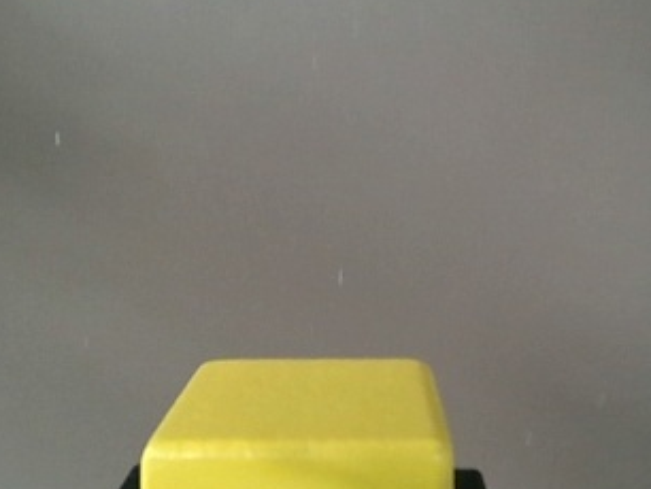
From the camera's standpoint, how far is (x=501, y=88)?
51.4 cm

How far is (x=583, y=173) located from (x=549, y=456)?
0.632 ft

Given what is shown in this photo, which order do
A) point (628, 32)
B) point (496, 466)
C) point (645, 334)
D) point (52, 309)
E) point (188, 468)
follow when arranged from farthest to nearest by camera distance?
point (52, 309) > point (496, 466) > point (645, 334) > point (628, 32) > point (188, 468)

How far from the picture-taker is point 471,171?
0.527 meters

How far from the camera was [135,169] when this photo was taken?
1.884 ft

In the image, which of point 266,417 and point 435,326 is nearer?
point 266,417

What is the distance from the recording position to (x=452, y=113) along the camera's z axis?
52.3 centimetres

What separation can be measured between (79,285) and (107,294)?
2.2cm

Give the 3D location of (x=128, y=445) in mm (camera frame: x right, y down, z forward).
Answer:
(-144, 147, 617)

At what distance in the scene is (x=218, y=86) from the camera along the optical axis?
55.1 cm

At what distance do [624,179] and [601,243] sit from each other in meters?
0.043

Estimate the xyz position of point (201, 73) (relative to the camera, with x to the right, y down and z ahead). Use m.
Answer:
(-0.083, -0.115, 0.552)

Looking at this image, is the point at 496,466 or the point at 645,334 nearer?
the point at 645,334

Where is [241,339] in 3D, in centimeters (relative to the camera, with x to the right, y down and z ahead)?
(-5.8, 6.6, 58.3)

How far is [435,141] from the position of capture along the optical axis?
1.734 ft

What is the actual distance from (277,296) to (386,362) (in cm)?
39.9

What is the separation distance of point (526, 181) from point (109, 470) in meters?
0.371

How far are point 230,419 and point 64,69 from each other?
48.1cm

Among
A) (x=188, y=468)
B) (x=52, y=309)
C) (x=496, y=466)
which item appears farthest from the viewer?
(x=52, y=309)

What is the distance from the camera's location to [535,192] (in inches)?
20.55

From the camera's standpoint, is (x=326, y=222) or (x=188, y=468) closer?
(x=188, y=468)

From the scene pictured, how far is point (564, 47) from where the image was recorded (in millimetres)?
501

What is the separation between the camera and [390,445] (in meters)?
0.133
